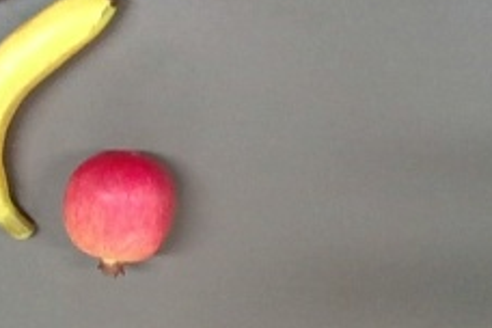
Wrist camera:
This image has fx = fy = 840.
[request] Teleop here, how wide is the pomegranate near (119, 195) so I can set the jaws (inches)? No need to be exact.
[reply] 3 inches
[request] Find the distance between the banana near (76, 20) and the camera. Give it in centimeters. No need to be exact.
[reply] 57 centimeters
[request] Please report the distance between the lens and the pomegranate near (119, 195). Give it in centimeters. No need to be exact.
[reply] 55 centimeters
